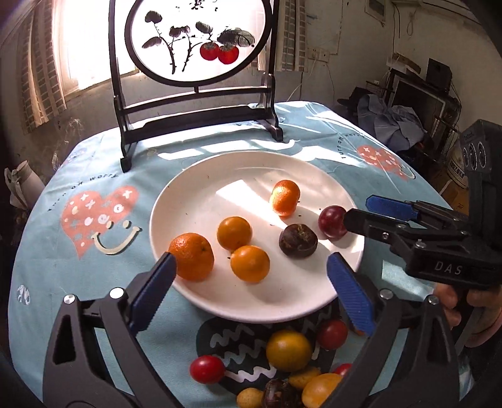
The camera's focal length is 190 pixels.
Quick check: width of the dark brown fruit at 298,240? 0.041 metres
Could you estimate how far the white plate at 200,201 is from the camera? 0.262 metres
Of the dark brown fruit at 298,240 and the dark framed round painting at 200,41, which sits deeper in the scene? the dark framed round painting
